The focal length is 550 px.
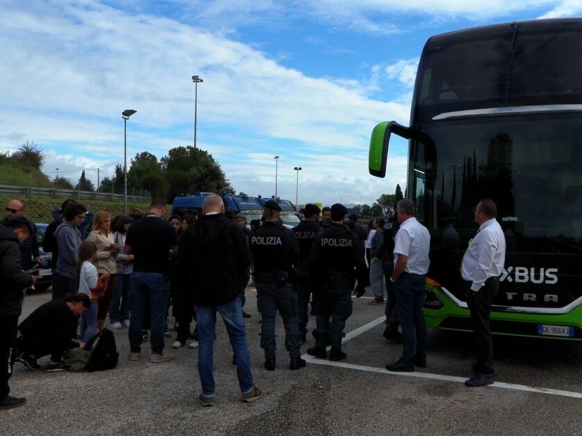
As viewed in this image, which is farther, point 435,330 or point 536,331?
point 435,330

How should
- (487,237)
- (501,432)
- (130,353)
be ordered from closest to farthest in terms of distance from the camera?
(501,432) < (487,237) < (130,353)

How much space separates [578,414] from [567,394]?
0.54 meters

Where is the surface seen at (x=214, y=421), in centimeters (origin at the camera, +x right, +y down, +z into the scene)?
(-60, 161, 439)

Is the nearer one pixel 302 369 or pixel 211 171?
pixel 302 369

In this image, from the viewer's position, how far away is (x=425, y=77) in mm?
6469

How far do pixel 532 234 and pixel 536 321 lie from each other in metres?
0.88

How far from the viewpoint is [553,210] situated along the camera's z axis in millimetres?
5445

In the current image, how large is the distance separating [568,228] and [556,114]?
3.97ft

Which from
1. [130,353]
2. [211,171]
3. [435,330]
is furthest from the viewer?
[211,171]

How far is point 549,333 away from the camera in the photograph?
211 inches

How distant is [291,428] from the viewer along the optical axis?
4193 millimetres

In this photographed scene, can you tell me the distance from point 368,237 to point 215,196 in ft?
25.7

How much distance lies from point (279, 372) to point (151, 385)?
1.27 meters

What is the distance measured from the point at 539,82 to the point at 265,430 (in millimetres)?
4517

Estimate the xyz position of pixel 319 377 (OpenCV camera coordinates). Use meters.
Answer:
(0.29, 1.61, 5.52)

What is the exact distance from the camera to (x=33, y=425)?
14.4 feet

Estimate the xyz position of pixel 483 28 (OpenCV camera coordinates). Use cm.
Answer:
(231, -227, 645)

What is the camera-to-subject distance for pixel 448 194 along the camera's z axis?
600 centimetres

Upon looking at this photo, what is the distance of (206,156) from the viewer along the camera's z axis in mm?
72082

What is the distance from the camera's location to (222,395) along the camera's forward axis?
5.00 meters

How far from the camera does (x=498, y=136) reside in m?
5.78

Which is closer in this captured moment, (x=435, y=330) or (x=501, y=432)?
(x=501, y=432)
